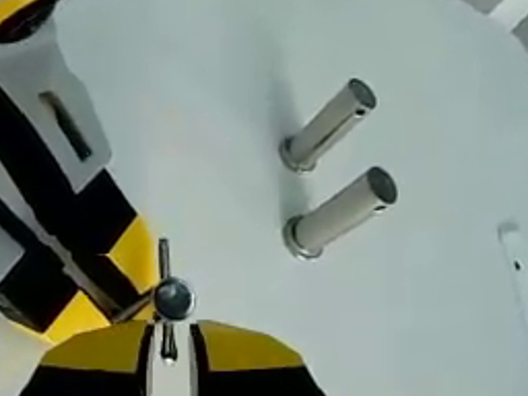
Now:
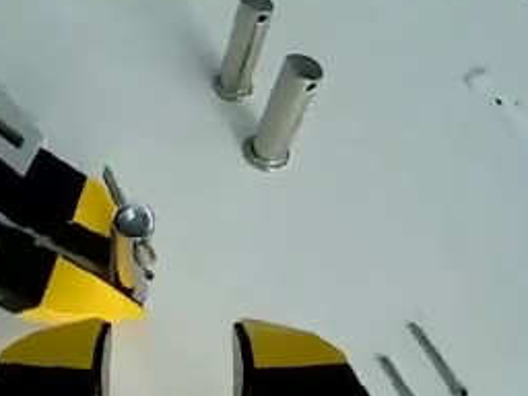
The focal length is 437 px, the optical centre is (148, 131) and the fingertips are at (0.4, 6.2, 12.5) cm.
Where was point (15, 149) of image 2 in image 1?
[78, 161]
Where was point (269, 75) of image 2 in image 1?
[343, 172]
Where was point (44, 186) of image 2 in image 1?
[92, 210]
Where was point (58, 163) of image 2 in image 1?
[114, 190]
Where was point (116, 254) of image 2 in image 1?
[138, 307]
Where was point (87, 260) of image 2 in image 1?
[105, 298]
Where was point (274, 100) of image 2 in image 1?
[338, 199]
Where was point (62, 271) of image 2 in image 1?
[78, 305]
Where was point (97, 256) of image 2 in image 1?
[117, 296]
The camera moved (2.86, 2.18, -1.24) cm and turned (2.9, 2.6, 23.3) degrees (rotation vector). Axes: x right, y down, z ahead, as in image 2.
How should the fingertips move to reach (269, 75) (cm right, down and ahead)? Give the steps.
Match in image 1: (343, 172)
Lens distortion: too large to triangulate
Estimated depth ≈ 28.6 cm
Right of the camera ≈ 8.2 cm
Down from the camera ≈ -3.8 cm
From the fingertips = (right, down, depth) - fingertips = (8.2, -3.8, 28.6) - (0.4, 6.2, 12.5) = (7.8, -10.0, 16.1) cm
Is that point where the fingertips would close? no
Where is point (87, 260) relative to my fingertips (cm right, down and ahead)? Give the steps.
Match in image 1: (105, 298)
Lens distortion: small
With the camera's turn undone = (105, 298) rotated by (-2.9, -2.6, -23.3) degrees = (160, 331)
Parallax in x = 160 - 87 = 73 px
Pixels from centre = 160 - 148 = 12 px
Depth = (focal length · move right - pixels from centre · move ahead) / parallax = (437 · 2.86 - 12 · (-1.24)) / 73 = (1249.82 - (-14.88)) / 73 = 1264.7 / 73 = 17.3 cm
Right of the camera ≈ -2.5 cm
Down from the camera ≈ 5.3 cm
From the fingertips = (right, down, depth) - fingertips = (-2.5, 5.3, 17.3) - (0.4, 6.2, 12.5) = (-2.9, -0.9, 4.8) cm
Is that point where the fingertips would close? no
